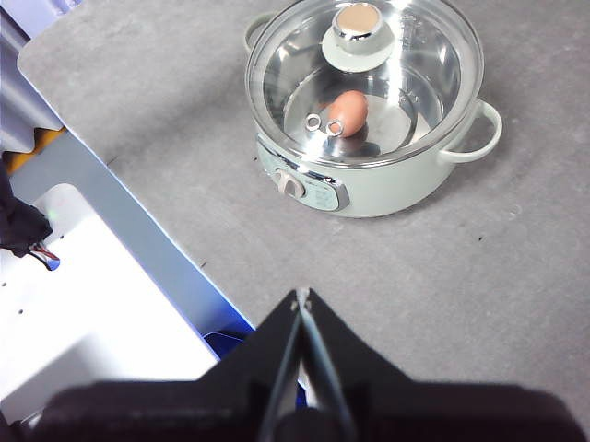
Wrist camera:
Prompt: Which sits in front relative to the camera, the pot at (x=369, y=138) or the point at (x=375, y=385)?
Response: The point at (x=375, y=385).

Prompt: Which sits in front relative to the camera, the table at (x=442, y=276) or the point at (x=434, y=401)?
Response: The point at (x=434, y=401).

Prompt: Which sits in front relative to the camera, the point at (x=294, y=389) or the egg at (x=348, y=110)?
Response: The point at (x=294, y=389).

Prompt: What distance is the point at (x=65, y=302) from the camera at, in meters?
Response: 0.517m.

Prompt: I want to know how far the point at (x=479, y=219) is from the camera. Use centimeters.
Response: 48.5cm.

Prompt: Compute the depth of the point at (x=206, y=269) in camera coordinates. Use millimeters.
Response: 507mm.

